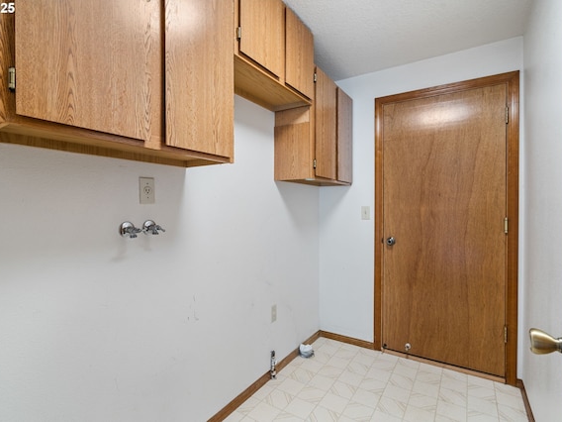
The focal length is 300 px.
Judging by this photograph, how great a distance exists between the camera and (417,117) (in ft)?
7.67

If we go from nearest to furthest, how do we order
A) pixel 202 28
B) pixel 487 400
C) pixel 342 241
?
pixel 202 28 < pixel 487 400 < pixel 342 241

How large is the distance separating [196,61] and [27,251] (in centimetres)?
85

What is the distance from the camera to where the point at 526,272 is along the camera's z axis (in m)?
1.85

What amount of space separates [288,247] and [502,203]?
60.8 inches

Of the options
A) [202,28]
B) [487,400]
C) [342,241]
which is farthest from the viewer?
[342,241]

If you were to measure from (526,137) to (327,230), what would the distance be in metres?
1.58

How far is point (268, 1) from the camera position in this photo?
1.52 meters

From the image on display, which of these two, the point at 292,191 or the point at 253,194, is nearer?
the point at 253,194

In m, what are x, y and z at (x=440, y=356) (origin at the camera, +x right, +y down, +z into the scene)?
(1.22, 1.11, 2.26)

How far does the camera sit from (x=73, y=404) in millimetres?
1061

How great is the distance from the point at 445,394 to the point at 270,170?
187cm

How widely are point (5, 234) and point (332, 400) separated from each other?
1.86 m

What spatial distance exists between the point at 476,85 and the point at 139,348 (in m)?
2.64

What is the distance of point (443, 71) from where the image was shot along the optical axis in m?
2.24

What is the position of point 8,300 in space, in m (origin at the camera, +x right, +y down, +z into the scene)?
(-0.83, 0.27, 0.92)

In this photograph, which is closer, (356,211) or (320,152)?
(320,152)

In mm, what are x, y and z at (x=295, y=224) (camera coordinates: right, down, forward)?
(119, 110, 2428)

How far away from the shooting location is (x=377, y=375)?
212 cm

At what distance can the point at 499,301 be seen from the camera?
206cm

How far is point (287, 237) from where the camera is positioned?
91.3 inches

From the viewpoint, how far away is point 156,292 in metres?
1.34

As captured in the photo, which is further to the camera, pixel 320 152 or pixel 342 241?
pixel 342 241
